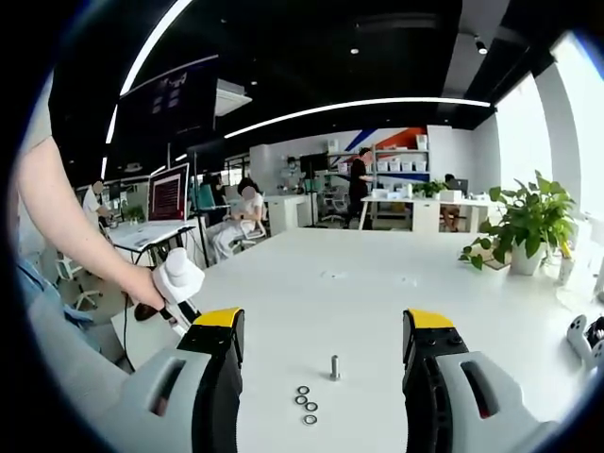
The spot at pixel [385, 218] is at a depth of 180 in.
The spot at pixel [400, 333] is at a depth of 13 in.
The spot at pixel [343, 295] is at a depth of 20 in.
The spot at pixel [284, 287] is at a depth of 22 in.
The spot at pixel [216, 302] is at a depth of 18 in.
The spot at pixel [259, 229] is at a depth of 110 in.
